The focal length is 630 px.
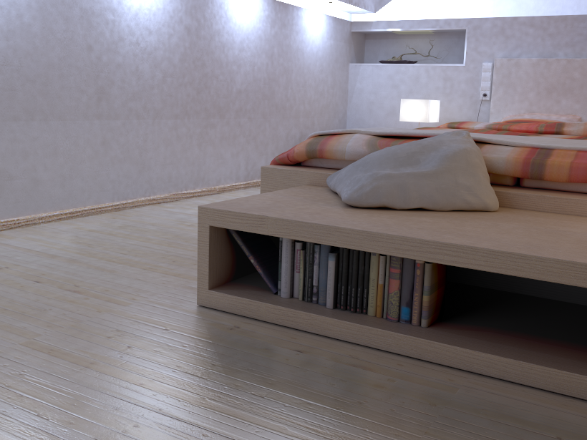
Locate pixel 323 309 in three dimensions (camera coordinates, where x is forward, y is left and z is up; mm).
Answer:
(1756, -82, -246)

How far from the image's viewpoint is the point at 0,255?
7.94 ft

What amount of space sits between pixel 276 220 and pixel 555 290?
88 centimetres

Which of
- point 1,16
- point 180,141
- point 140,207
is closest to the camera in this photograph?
point 1,16

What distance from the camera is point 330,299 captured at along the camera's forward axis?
1755mm

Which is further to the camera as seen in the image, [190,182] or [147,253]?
[190,182]

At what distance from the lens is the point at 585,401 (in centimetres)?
138

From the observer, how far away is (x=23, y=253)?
2461 mm

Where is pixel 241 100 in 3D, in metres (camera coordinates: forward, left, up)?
(4.24, 0.35, 0.80)

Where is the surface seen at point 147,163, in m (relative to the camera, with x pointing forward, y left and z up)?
(3.56, 0.82, 0.32)

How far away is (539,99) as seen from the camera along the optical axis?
4.66 metres

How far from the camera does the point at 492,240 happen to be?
1.53 metres

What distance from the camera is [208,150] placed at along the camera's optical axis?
13.2 feet

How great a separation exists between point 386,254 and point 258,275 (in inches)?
24.0

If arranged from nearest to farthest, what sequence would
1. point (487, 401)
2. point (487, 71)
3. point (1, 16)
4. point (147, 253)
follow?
point (487, 401)
point (147, 253)
point (1, 16)
point (487, 71)

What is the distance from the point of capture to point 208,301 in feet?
6.24

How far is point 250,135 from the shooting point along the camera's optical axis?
14.4 ft

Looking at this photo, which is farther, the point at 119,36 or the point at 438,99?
the point at 438,99

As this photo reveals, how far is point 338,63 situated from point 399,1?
2.35ft

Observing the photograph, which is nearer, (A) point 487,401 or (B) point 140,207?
(A) point 487,401

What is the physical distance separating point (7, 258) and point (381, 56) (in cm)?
411

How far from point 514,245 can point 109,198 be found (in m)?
2.40

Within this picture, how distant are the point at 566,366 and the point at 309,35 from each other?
12.9ft
